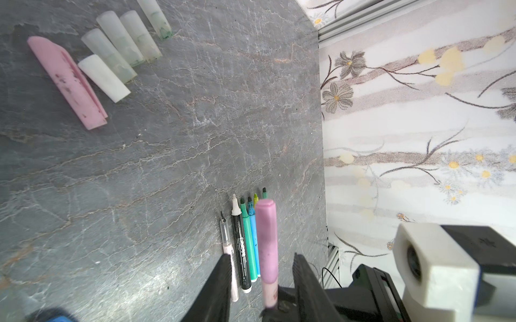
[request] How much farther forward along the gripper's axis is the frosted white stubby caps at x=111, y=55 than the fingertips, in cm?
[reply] 10.3 cm in the pointing direction.
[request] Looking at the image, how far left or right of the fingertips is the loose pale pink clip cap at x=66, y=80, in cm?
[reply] It comes to 13.4 cm to the left.
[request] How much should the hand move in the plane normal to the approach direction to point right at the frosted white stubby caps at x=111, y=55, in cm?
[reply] You'd move 11.9 cm to the left and 9.2 cm up.
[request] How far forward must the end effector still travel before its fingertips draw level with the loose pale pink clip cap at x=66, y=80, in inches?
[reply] That'd be 2.9 in.
